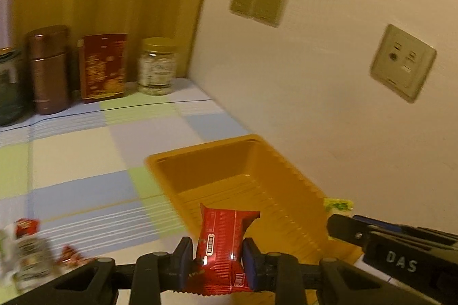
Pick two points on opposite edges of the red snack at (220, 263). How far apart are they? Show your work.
Real size ≈ 5.0 cm
Edges: (217, 294), (228, 209)
Size in pixels = sqrt((228 - 217)^2 + (294 - 209)^2) = 86 px
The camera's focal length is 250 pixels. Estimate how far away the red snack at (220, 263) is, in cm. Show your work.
Depth = focal length * real size / size in pixels = 250 * 5.0 / 86 = 14.5 cm
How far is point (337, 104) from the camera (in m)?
0.38
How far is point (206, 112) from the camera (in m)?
0.60
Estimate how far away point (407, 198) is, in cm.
30.3
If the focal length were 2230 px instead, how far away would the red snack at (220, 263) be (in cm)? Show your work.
Depth = focal length * real size / size in pixels = 2230 * 5.0 / 86 = 129.7 cm
